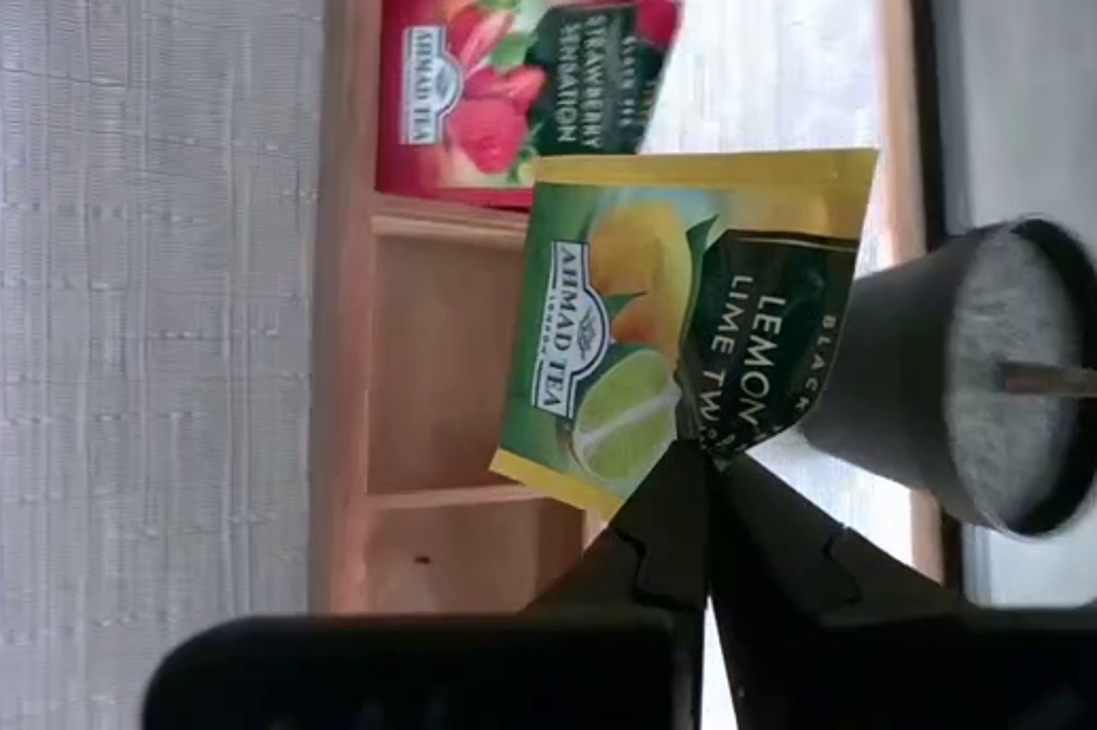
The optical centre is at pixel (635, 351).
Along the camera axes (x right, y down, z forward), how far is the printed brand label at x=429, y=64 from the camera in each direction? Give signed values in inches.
[-2.3, -2.9, 7.0]
